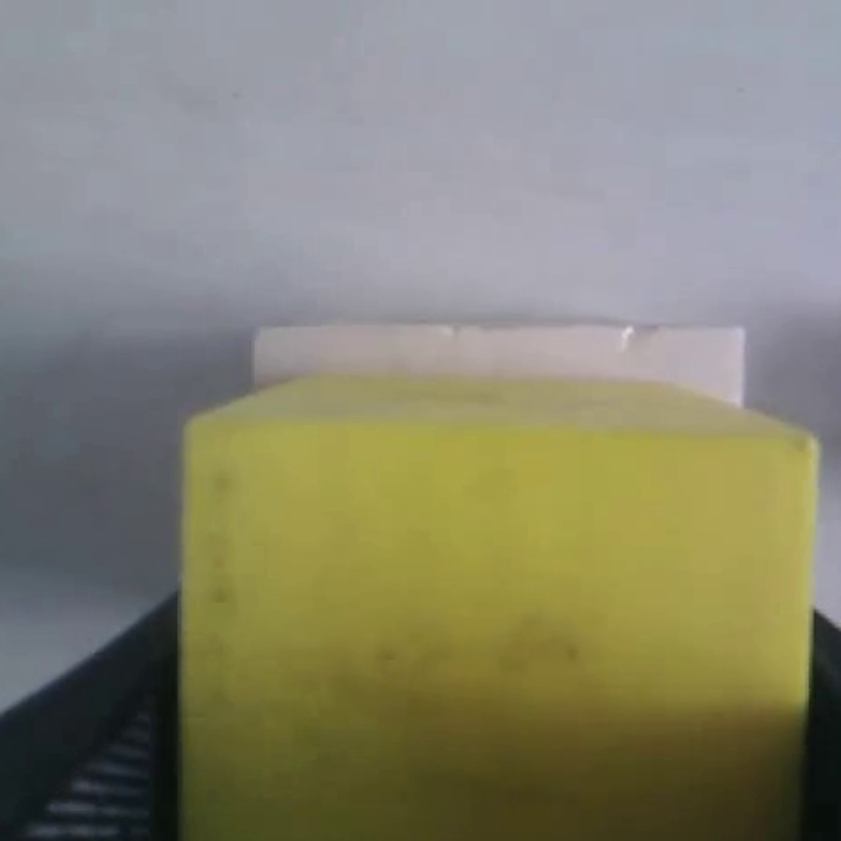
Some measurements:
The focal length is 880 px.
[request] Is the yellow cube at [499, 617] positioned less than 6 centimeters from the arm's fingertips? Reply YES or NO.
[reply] YES
